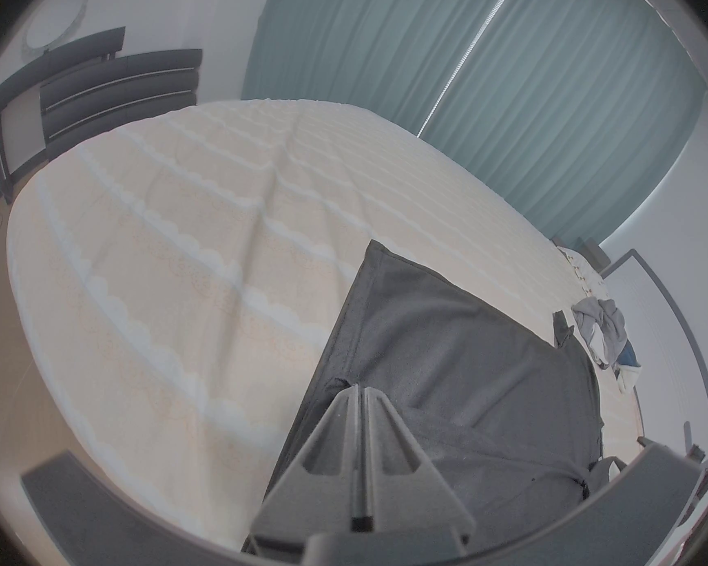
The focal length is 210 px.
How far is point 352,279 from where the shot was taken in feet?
0.653

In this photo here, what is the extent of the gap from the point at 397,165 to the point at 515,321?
0.420 meters

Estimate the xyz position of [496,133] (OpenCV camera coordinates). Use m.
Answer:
(0.940, -0.995, 1.045)

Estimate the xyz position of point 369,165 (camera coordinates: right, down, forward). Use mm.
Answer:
(31, -237, 394)

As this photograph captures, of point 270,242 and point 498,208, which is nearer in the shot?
point 270,242

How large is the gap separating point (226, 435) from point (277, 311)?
90mm

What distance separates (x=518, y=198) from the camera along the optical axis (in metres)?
1.245

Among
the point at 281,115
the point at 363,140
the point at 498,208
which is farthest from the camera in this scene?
the point at 498,208

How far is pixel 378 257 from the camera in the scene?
0.217 metres

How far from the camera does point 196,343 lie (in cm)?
11.5

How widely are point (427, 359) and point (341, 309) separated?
0.284 feet

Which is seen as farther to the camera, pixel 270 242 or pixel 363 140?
pixel 363 140

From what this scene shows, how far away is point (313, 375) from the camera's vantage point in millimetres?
136

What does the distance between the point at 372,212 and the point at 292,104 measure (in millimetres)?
546

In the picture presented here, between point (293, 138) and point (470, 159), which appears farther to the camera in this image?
point (470, 159)

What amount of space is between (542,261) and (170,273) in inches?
36.56

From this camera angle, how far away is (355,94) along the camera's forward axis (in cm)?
122.1

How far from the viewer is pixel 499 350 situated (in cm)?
21.6

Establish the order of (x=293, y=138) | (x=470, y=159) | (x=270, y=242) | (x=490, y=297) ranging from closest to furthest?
(x=270, y=242), (x=490, y=297), (x=293, y=138), (x=470, y=159)

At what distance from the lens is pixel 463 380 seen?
0.173 meters

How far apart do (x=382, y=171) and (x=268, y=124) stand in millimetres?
259

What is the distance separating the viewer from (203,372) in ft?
0.353

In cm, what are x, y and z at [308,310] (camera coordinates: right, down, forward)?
(-3.6, 2.2, 16.4)
